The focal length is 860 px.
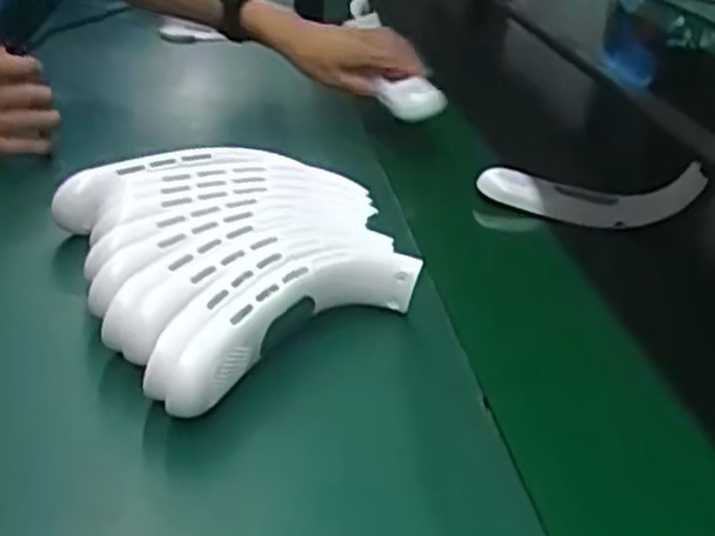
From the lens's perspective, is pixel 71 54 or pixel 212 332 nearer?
pixel 212 332

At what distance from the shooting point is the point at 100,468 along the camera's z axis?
440 mm

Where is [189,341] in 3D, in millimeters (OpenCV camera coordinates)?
(-89, 39, 455)

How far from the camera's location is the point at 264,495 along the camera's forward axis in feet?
1.430

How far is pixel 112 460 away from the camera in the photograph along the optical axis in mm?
447

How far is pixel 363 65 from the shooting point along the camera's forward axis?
915mm

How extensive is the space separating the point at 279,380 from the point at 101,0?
2.351 feet

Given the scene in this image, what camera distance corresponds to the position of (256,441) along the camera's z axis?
0.468 metres

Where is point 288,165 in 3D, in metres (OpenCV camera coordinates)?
(-0.056, -0.084, 0.697)

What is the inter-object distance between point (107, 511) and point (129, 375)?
0.362ft

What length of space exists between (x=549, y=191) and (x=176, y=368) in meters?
0.481

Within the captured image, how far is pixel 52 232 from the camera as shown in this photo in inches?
25.60

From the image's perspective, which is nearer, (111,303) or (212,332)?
(212,332)

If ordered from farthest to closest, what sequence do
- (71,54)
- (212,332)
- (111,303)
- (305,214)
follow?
(71,54) → (305,214) → (111,303) → (212,332)

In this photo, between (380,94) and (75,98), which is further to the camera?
(75,98)

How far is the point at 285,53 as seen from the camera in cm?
97.0

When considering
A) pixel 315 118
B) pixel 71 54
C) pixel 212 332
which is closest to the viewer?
pixel 212 332

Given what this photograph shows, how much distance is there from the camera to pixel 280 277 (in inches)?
20.46

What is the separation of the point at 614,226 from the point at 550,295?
0.416 feet

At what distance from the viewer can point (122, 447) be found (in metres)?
0.458

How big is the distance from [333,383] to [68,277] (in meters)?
0.227

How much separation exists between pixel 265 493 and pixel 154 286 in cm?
14.1

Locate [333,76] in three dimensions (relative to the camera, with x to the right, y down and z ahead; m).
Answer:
(-0.026, -0.210, 0.942)
